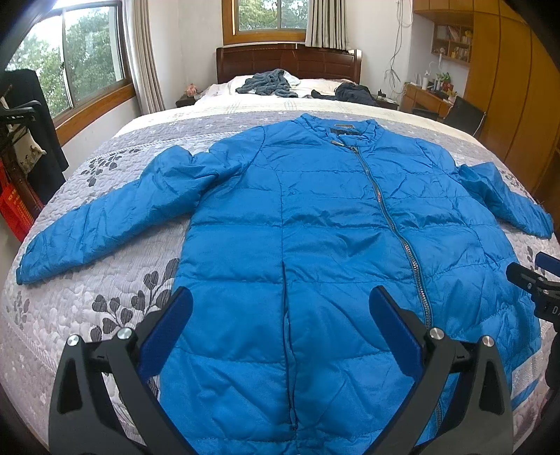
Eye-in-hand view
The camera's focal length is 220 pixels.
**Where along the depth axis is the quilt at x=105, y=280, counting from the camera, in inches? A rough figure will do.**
7 inches from the camera.

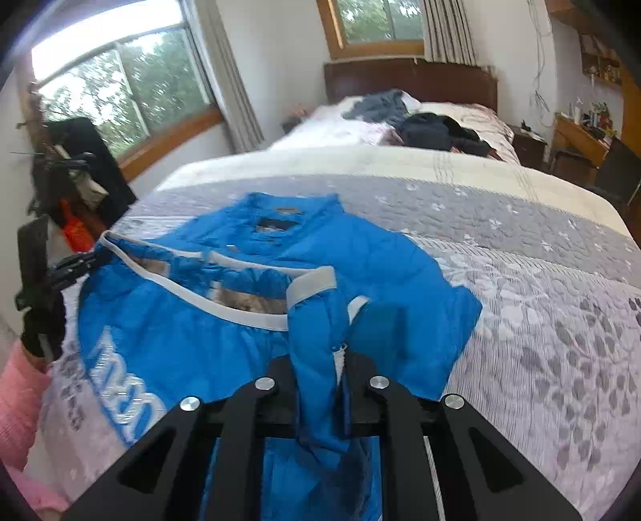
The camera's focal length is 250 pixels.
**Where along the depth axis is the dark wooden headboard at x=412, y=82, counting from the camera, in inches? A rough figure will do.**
68 inches from the camera.

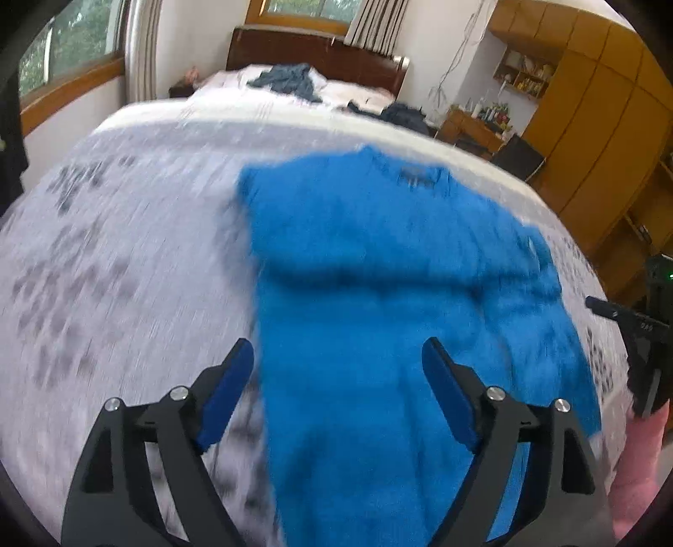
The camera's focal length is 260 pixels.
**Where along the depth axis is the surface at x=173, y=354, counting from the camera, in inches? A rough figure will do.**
6 inches from the camera.

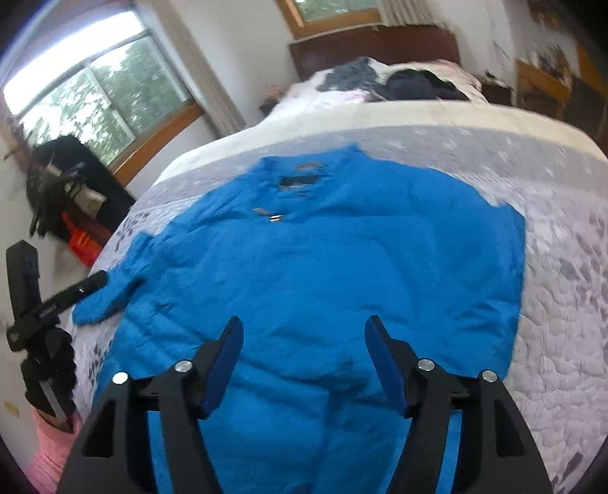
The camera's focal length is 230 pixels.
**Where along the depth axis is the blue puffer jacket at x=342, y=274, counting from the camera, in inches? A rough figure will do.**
7 inches from the camera.

